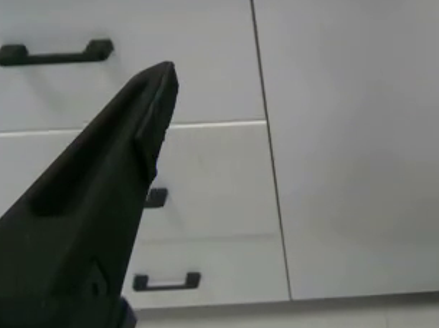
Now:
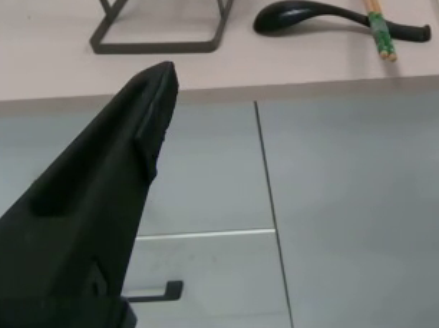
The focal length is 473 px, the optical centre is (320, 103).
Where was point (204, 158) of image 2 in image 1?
[188, 14]
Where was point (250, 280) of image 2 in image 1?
[239, 189]
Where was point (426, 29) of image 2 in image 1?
out of view
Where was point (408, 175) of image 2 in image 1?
[411, 47]
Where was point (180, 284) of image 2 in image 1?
[164, 192]
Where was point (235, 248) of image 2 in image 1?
[224, 144]
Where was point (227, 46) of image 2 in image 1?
out of view
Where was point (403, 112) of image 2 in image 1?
out of view
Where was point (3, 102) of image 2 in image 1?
out of view
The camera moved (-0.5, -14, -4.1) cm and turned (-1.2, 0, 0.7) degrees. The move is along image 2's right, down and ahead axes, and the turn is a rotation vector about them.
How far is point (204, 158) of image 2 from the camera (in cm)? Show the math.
In image 1: (188, 14)
Lens distortion: small
Corrected for the turn = (188, 14) rotated by (1.2, 0, -0.7) degrees = (186, 5)
Parallax in y = 5 - 158 = -153 px
Pixels from centre = 5 - 103 = -98 px
Depth = (focal length * move down - pixels from centre * move ahead) / parallax = (473 * (-14) - (-98) * (-4.1)) / (-153) = (-6622 - 401.8) / (-153) = -7023.8 / (-153) = 45.9 cm
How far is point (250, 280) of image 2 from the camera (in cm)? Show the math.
In image 1: (239, 189)
Lens distortion: small
Corrected for the turn = (239, 189) rotated by (1.2, 0, -0.7) degrees = (240, 180)
Parallax in y = 180 - 280 = -100 px
Pixels from centre = 180 - 103 = 77 px
Depth = (focal length * move down - pixels from centre * move ahead) / parallax = (473 * (-14) - 77 * (-4.1)) / (-100) = (-6622 - (-315.7)) / (-100) = -6306.3 / (-100) = 63.1 cm
